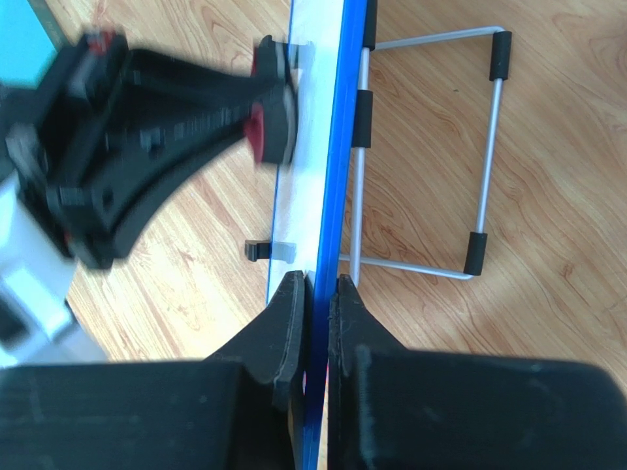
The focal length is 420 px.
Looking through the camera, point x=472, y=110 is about 26.4 cm away.
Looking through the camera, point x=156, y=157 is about 19.2 cm away.
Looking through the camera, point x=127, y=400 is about 3.2 cm away.
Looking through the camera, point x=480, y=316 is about 27.1 cm away.
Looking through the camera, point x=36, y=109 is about 16.5 cm away.
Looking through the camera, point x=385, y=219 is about 29.9 cm away.
